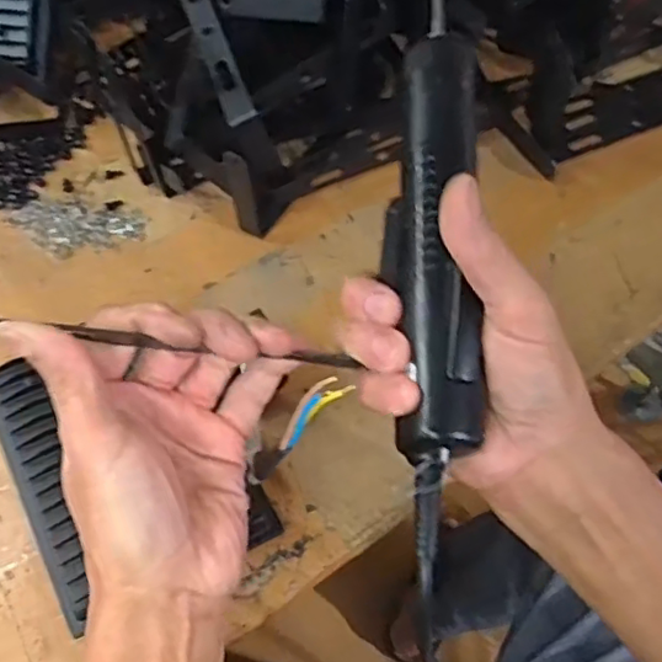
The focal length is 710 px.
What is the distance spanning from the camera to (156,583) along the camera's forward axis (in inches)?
10.01

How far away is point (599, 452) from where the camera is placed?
29.5 cm

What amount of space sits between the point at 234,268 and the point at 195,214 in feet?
0.20

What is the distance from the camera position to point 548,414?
287mm

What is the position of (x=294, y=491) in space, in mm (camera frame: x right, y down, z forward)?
(-22, 97, 416)

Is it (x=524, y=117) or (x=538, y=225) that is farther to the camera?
(x=524, y=117)

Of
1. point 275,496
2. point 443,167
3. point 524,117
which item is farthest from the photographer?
point 524,117

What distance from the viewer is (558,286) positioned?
1.647 ft

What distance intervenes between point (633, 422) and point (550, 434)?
1.09 meters

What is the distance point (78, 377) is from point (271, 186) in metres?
0.28

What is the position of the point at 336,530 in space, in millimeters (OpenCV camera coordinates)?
(3, 117, 402)

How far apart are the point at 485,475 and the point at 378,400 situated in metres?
0.06

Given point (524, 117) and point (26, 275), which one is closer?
point (26, 275)

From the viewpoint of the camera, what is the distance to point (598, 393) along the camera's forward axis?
1287 mm

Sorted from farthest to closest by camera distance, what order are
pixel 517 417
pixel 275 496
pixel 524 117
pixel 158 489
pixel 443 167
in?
pixel 524 117 → pixel 275 496 → pixel 443 167 → pixel 517 417 → pixel 158 489

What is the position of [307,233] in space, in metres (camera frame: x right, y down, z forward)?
(-0.019, -0.069, 0.530)

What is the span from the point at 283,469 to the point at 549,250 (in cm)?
24.3

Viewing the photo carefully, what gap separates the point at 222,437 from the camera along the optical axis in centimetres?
30.7

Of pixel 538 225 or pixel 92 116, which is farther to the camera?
pixel 92 116

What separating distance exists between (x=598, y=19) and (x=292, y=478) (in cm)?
42.4

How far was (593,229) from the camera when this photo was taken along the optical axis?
52.0 centimetres

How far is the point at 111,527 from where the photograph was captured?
24.6 centimetres

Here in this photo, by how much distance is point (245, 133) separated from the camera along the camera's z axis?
0.48 metres
